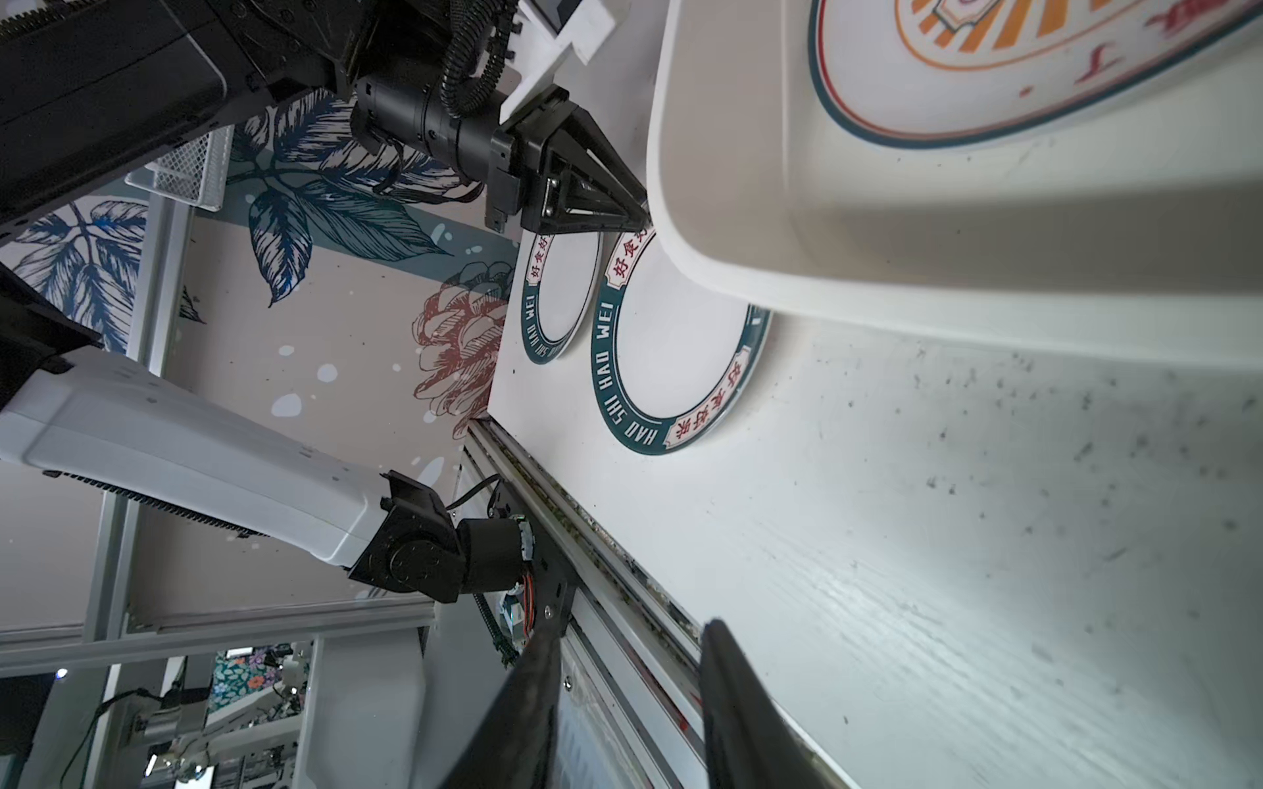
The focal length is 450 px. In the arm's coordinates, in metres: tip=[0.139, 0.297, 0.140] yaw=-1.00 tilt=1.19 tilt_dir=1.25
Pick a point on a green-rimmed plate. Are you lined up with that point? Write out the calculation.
Green-rimmed plate: at (677, 338)
Going straight down, the gripper lands at: (922, 603)
Gap right in the image ≈ -0.121 m
Gap up in the image ≈ 0.145 m
Image right, in the arm's axes = (cos(yaw), sin(yaw)) = (cos(-1.00), sin(-1.00)) = (0.540, -0.841)
Image up, in the arm's axes = (-sin(yaw), cos(yaw)) = (0.841, 0.540)
Move = gap right * image right + gap up * image up = -0.121 * (0.540, -0.841) + 0.145 * (0.841, 0.540) = (0.057, 0.180) m
Target = tip + move = (0.139, 0.297) + (0.057, 0.180) = (0.196, 0.477) m
Length of the move = sqrt(0.057^2 + 0.180^2) = 0.189 m
Lined up (within 0.02 m)? 0.189 >= 0.02, so no
